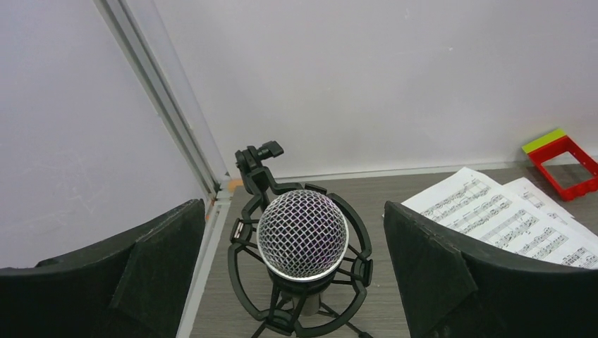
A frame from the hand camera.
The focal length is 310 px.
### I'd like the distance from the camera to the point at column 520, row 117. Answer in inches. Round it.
21 in or so.

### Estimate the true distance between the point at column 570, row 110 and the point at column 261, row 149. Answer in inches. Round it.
They're about 22 in apart.

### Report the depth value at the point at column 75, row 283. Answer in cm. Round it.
The depth is 6 cm.

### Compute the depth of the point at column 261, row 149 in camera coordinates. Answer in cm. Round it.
The depth is 24 cm.

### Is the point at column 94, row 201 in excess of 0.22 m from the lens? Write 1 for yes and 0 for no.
1

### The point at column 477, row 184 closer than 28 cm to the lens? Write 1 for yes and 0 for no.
0

